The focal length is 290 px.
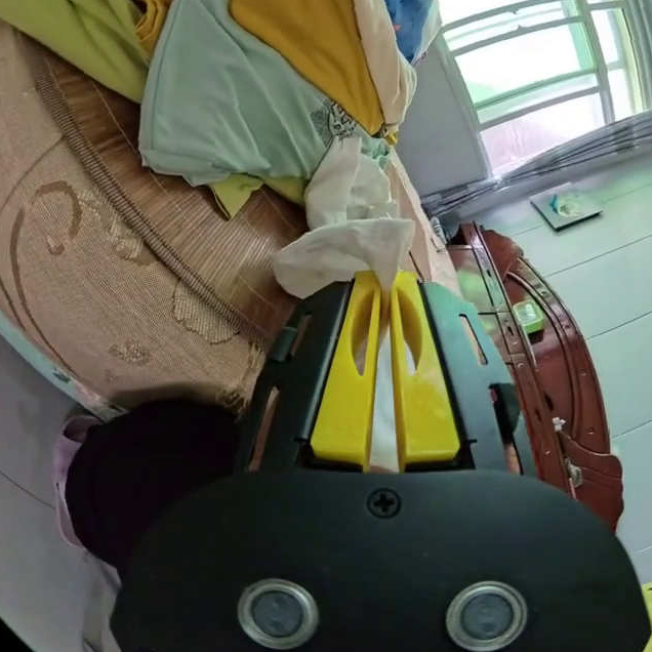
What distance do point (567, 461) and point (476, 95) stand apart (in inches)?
116.60

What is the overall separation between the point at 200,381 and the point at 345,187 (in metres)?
0.354

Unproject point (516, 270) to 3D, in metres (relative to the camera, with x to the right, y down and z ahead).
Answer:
(1.508, -0.413, 1.944)

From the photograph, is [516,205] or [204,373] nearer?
[204,373]

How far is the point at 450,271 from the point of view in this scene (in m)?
1.917

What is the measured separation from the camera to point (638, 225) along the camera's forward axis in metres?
1.383

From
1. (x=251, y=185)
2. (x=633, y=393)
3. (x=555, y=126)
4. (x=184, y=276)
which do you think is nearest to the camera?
(x=184, y=276)

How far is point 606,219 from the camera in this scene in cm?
163.6

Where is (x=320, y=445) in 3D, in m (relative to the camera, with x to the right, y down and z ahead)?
(-0.002, 0.029, 0.068)

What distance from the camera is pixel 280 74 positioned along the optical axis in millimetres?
280

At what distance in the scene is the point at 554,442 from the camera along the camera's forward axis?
1050mm

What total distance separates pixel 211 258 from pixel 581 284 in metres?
2.357

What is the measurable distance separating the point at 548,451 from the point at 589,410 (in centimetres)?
41.8

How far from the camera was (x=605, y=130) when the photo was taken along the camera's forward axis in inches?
63.07

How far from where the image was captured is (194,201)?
29.5 centimetres

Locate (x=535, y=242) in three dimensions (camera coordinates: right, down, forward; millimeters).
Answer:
(1832, -695, 2023)

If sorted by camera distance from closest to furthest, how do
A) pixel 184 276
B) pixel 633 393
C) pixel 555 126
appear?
pixel 184 276, pixel 633 393, pixel 555 126

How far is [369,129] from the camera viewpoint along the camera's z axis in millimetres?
449

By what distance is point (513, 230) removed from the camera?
226.4cm

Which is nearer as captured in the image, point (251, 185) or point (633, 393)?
point (251, 185)

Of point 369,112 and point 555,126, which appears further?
point 555,126

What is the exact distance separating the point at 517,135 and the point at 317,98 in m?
3.000

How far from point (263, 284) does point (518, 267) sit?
7.566 feet
